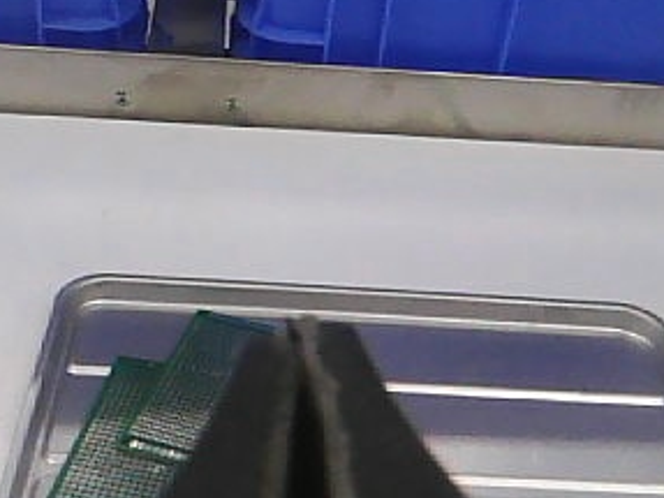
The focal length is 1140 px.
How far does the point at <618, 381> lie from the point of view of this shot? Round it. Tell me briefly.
In camera coordinates, the point at <618, 381> has a depth of 44 cm.

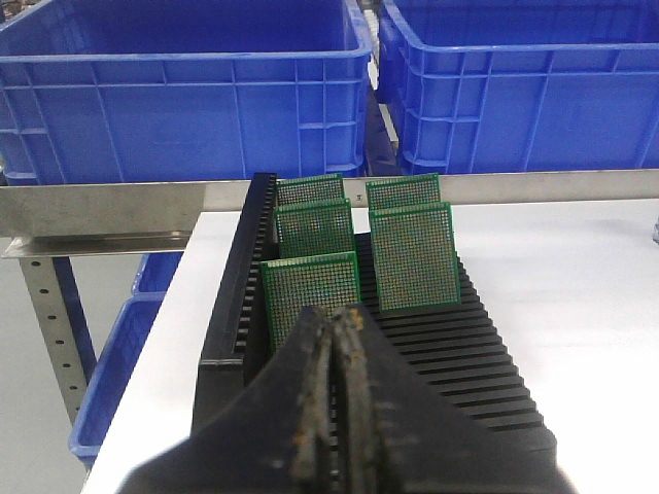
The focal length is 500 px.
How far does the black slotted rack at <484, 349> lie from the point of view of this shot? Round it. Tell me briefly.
In camera coordinates, the black slotted rack at <484, 349> has a depth of 33 cm.

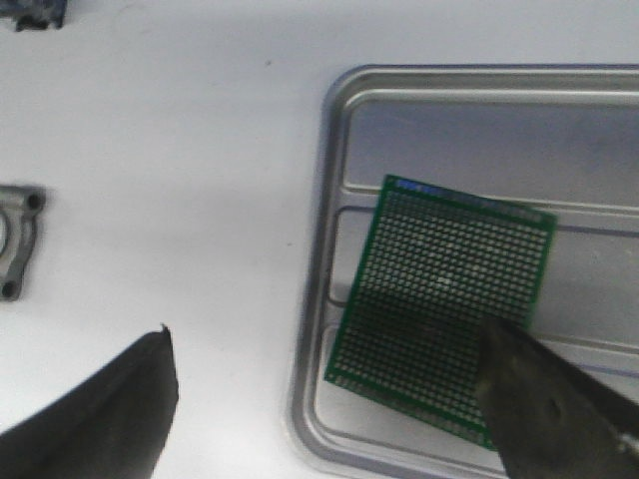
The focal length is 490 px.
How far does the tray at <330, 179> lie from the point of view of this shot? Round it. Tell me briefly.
In camera coordinates, the tray at <330, 179> has a depth of 19 cm.

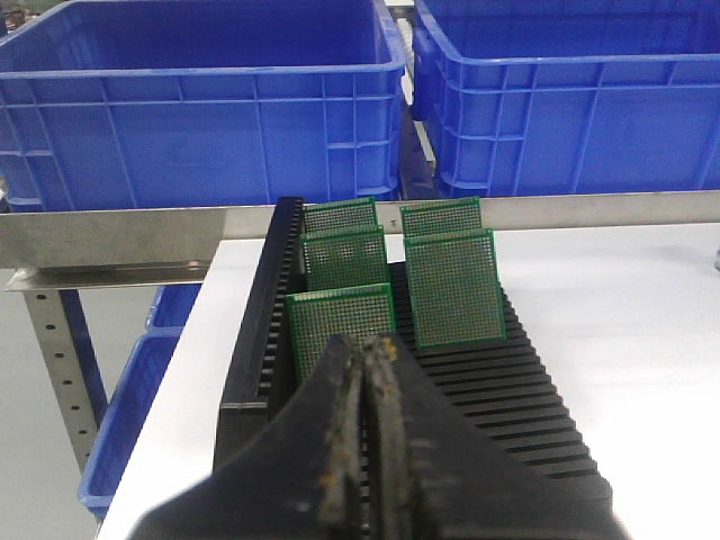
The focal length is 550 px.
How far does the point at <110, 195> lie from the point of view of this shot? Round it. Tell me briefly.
In camera coordinates, the point at <110, 195> has a depth of 57 cm.

